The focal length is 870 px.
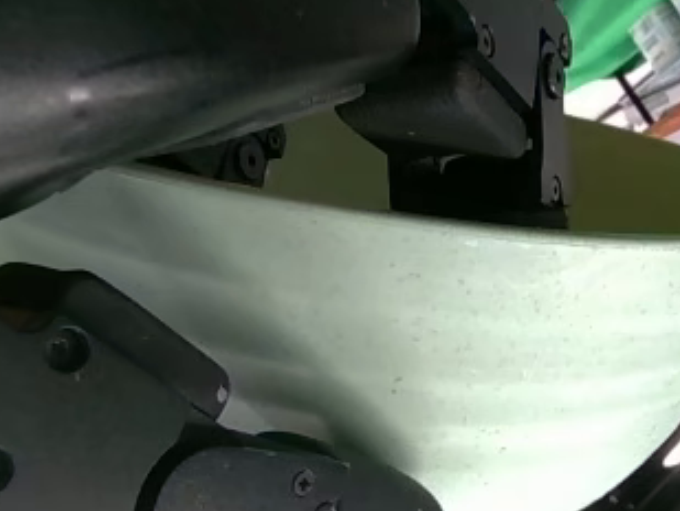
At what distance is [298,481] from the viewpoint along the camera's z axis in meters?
0.105

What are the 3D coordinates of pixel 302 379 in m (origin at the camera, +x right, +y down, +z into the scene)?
(-0.005, 0.017, 0.118)

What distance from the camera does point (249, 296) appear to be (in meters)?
0.112

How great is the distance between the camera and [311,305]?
111 mm

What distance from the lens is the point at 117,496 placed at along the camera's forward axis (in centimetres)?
9.0

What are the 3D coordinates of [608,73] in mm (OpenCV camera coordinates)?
(290, -196, 917)

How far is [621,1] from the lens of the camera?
78.0cm

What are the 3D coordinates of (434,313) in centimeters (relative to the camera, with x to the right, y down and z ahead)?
(1.2, 0.7, 10.9)

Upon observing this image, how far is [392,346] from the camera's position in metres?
0.112

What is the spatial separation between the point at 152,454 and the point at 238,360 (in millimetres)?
29

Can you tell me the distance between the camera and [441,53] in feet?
0.384

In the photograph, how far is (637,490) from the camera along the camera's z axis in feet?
18.055

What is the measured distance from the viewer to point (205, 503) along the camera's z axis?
0.095 metres
